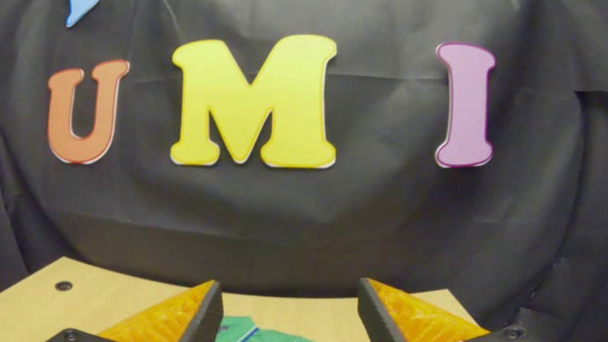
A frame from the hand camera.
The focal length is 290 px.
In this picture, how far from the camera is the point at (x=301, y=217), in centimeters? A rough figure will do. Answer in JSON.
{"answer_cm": 57}

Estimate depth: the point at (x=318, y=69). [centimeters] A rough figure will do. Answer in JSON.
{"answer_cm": 55}

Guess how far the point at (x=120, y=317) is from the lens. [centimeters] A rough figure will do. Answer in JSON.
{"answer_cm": 42}

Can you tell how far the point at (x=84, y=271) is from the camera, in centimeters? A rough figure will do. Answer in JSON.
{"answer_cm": 57}

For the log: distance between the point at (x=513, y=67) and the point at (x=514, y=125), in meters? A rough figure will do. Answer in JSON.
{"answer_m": 0.17}

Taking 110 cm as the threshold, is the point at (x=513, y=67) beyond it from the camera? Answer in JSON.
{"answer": false}

